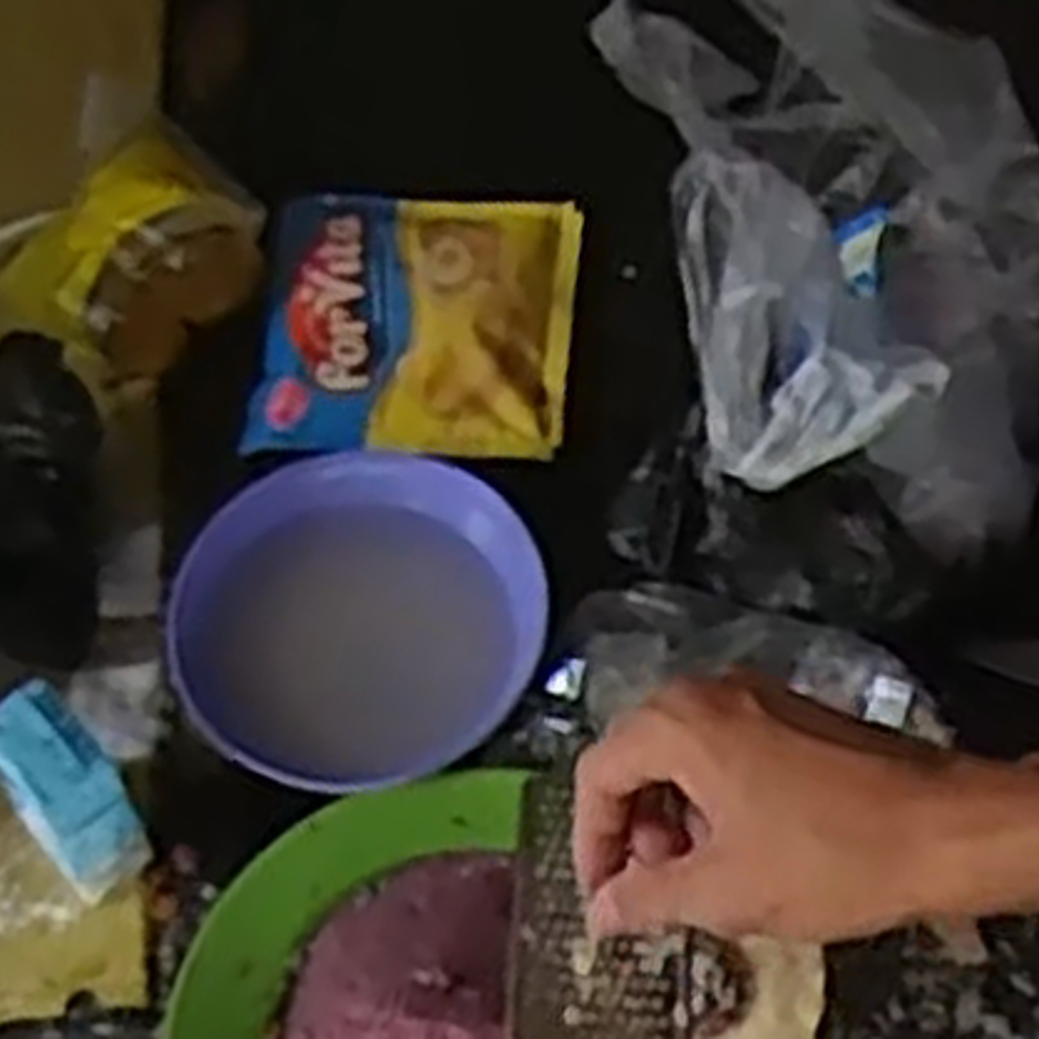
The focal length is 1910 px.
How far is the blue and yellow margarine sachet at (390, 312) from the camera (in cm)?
86.6
